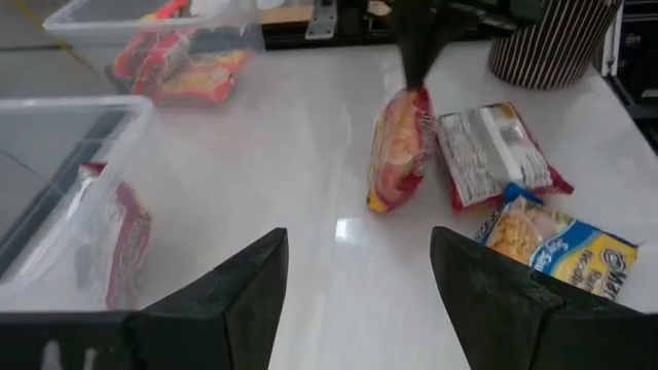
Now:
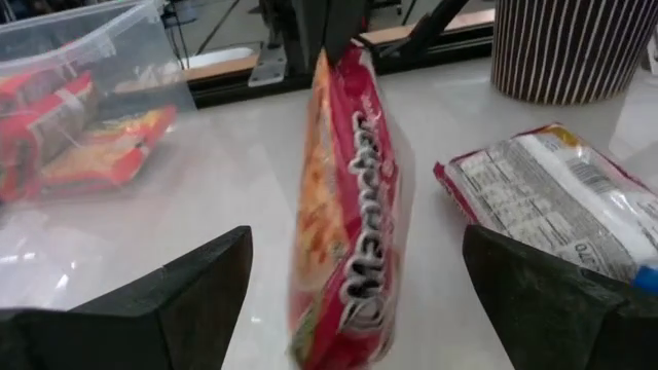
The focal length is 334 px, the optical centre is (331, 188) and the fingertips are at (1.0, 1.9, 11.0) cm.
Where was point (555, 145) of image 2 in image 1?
[498, 116]
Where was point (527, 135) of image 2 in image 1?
[486, 107]
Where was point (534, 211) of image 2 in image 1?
[472, 150]
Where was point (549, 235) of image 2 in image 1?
[475, 163]
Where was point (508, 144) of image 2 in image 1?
[473, 111]
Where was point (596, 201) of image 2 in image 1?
[505, 149]
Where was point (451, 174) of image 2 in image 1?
[435, 124]
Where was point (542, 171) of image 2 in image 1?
[485, 130]
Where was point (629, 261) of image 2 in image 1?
[508, 180]
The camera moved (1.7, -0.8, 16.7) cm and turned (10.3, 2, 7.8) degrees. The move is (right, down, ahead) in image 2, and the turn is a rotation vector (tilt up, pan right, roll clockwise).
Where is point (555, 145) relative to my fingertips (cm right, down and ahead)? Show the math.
Match in image 1: (498, 116)
Lens distortion: small
Without the rotation = (498, 116) rotated by (-10.3, -2, -7.8) degrees = (473, 157)
Shift in x = 473 − 555 = -82 px
Pixels from centre = 473 − 331 = 142 px
Depth = (focal length × move right − pixels from centre × move ahead) / shift = (334 × 1.7 − 142 × 16.7) / (-82) = (567.8 − 2371.4) / (-82) = -1803.6 / (-82) = 22.0 cm
Right of the camera ≈ 15.0 cm
Down from the camera ≈ -2.9 cm
Offset = (right, down, depth) − fingertips = (15.0, -2.9, 22.0) − (1.0, 1.9, 11.0) = (14.0, -4.8, 11.0) cm
Between the fingers? no
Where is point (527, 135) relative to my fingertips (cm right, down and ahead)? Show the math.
Match in image 1: (486, 107)
Lens distortion: small
Without the rotation = (486, 107) rotated by (-10.3, -2, -7.8) degrees = (460, 151)
Shift in x = 460 − 527 = -67 px
Pixels from centre = 460 − 331 = 129 px
Depth = (focal length × move right − pixels from centre × move ahead) / shift = (334 × 1.7 − 129 × 16.7) / (-67) = (567.8 − 2154.3) / (-67) = -1586.5 / (-67) = 23.7 cm
Right of the camera ≈ 14.1 cm
Down from the camera ≈ -3.8 cm
Offset = (right, down, depth) − fingertips = (14.1, -3.8, 23.7) − (1.0, 1.9, 11.0) = (13.1, -5.7, 12.7) cm
Between the fingers? no
